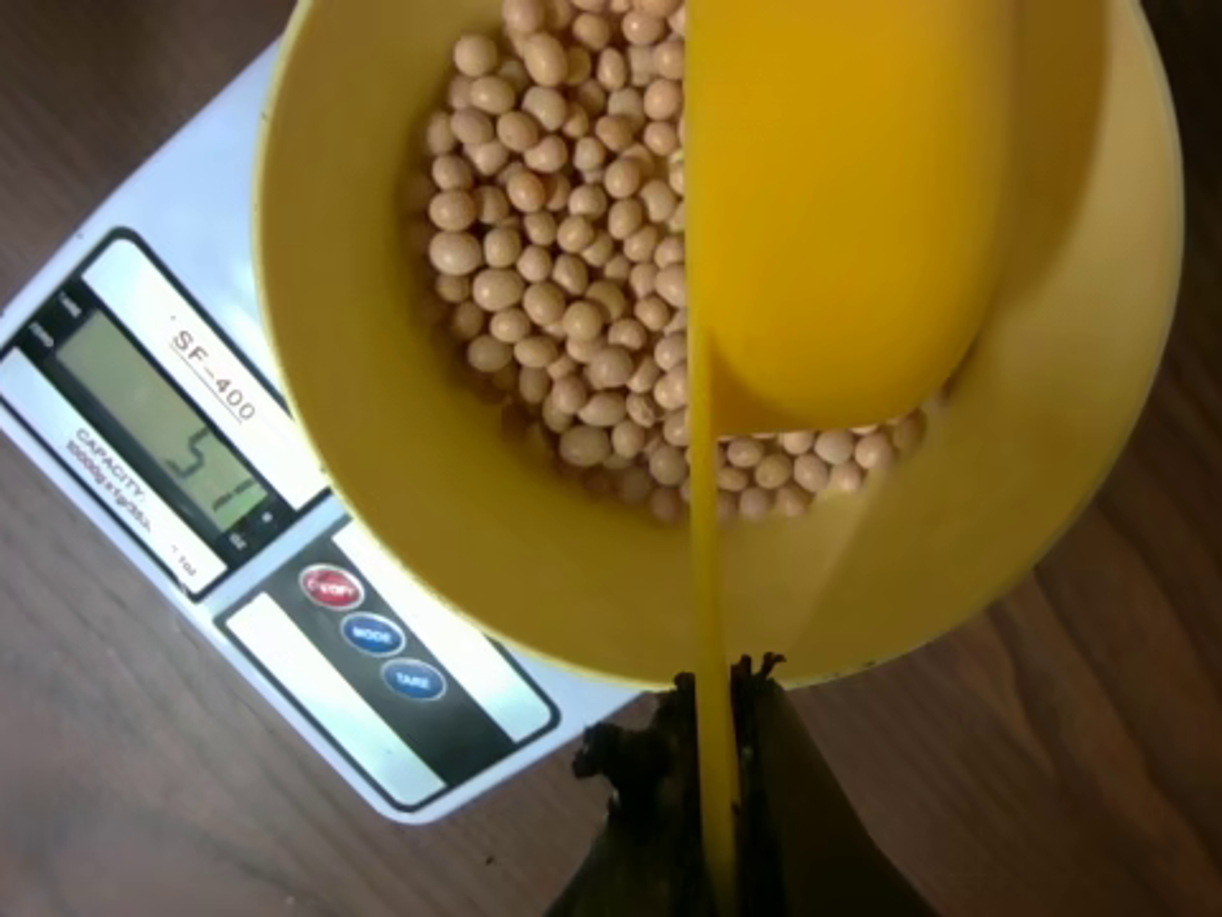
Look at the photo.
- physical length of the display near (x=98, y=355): 5 centimetres
